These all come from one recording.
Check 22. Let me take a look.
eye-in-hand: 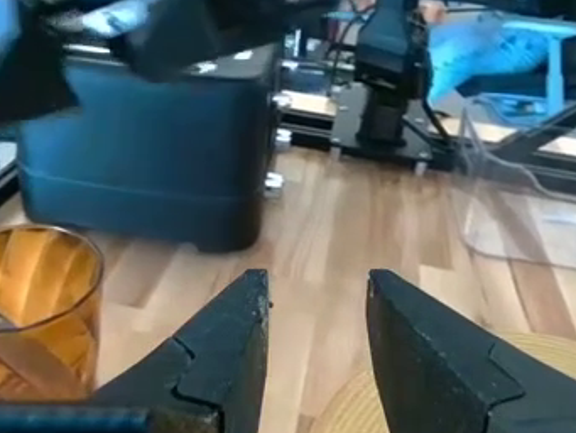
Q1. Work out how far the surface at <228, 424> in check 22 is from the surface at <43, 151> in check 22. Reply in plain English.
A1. roughly 459 mm

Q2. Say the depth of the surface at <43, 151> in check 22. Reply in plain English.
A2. Around 467 mm.

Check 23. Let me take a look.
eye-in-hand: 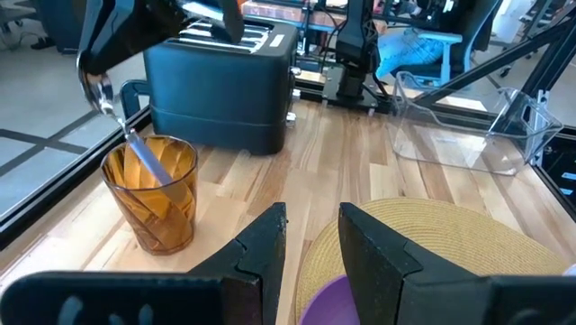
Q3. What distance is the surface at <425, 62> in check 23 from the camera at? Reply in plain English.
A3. I'd say 1876 mm.

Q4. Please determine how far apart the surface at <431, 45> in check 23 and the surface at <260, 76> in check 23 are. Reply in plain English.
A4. Looks like 1773 mm.

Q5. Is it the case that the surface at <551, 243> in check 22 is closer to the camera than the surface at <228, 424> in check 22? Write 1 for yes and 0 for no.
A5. 0

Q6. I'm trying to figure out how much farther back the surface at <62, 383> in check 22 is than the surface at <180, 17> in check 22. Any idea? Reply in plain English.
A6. It's 120 mm deeper.

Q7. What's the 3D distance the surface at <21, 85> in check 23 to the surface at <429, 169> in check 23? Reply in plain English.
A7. Close to 3118 mm.

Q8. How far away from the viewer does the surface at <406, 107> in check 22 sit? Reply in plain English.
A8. 682 mm or so.

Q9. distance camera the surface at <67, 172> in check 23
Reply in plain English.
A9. 408 mm from the camera.

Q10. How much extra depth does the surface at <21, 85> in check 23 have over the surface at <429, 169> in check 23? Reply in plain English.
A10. About 1825 mm.

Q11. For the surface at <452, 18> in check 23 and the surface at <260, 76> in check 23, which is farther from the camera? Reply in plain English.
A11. I think the surface at <452, 18> in check 23.

